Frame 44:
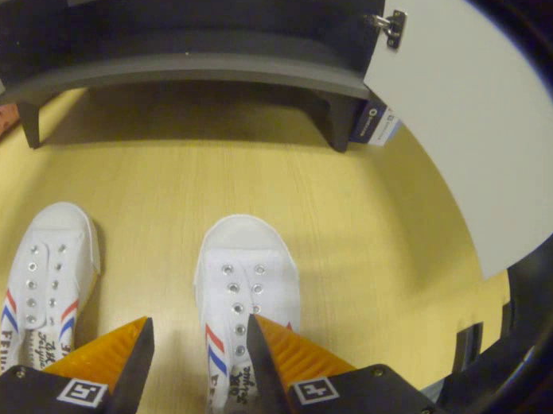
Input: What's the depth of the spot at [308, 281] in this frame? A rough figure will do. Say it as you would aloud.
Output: two hundred thirty-four millimetres
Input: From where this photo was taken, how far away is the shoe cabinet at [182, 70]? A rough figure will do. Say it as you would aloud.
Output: two hundred ten millimetres
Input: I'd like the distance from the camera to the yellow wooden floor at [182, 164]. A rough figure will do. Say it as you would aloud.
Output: two hundred eighty-three millimetres
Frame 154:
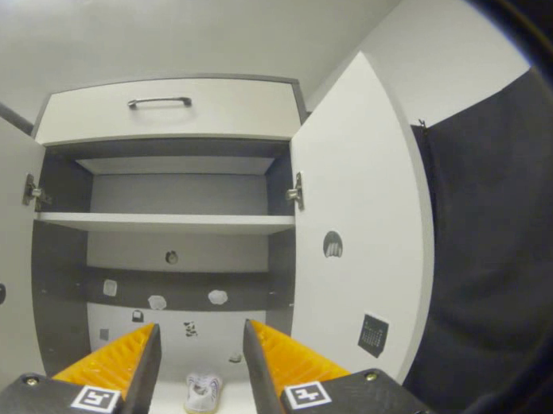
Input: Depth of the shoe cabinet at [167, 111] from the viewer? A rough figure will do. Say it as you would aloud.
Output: three hundred ninety millimetres
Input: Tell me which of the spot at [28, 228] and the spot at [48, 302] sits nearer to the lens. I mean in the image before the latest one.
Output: the spot at [48, 302]
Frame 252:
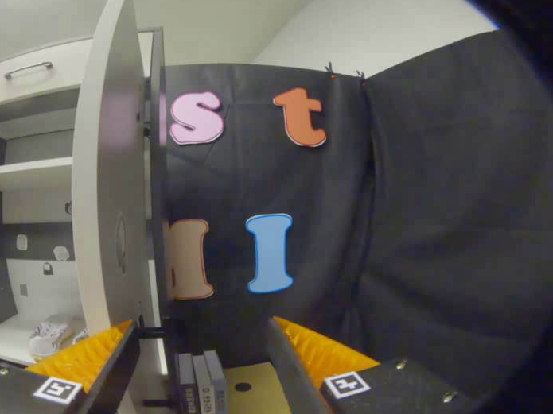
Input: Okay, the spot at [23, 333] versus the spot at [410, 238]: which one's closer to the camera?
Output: the spot at [23, 333]
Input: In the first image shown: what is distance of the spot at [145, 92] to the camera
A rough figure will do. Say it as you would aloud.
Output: three hundred seventy millimetres
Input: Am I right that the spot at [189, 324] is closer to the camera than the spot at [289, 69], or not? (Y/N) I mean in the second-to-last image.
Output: Y
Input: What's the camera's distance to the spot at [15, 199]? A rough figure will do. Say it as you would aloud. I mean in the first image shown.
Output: one hundred ninety-five millimetres
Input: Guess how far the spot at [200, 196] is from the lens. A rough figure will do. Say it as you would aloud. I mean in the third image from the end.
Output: two hundred sixty-three millimetres
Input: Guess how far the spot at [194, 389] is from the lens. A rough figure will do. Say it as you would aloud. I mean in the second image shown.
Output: four hundred twenty-eight millimetres
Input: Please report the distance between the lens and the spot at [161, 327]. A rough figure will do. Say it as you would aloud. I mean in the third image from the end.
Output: one hundred seventy-five millimetres
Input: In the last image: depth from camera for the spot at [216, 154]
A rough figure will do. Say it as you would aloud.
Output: eight hundred five millimetres
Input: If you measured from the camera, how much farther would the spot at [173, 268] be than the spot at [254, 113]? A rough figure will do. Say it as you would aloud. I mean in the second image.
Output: one hundred sixty-two millimetres
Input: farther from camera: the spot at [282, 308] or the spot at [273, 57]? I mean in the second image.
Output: the spot at [273, 57]
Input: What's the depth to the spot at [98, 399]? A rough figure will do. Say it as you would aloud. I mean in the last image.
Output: fifty millimetres
